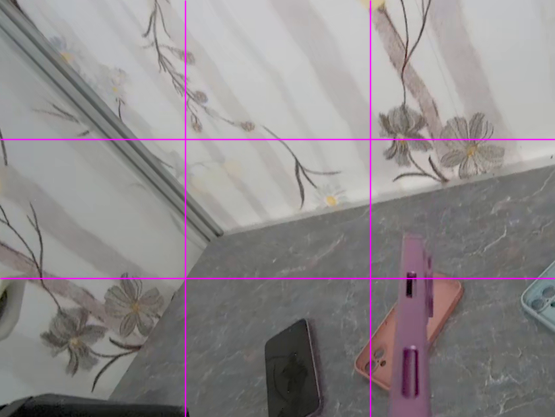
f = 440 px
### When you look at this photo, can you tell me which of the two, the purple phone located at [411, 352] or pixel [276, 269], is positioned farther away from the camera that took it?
pixel [276, 269]

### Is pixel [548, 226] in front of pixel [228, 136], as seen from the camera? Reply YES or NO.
YES

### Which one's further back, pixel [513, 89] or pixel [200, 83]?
pixel [200, 83]

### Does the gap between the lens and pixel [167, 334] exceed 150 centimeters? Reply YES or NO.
NO

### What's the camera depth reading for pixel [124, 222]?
about 94.6 centimeters

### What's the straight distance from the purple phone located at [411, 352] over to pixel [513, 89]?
about 58.0 centimeters

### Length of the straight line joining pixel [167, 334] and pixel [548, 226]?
about 65.2 centimeters

